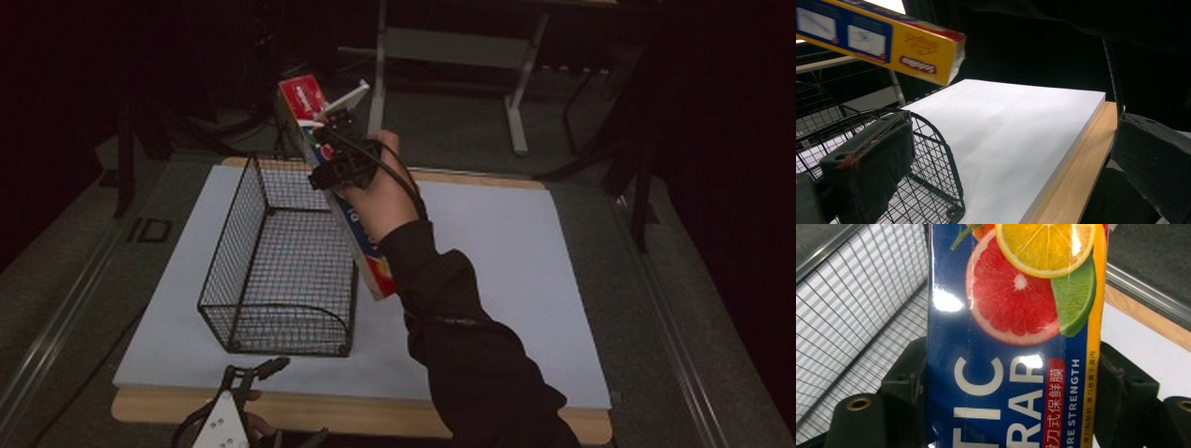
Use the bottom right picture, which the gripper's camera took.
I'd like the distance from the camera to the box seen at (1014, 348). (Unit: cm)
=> 7.1 cm
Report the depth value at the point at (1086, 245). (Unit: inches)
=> 2.8 in
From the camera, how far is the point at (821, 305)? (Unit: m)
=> 0.249 m
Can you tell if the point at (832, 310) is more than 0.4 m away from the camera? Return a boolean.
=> false
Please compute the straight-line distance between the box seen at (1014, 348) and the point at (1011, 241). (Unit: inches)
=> 1.1 in
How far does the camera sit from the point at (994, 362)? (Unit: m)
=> 0.070 m
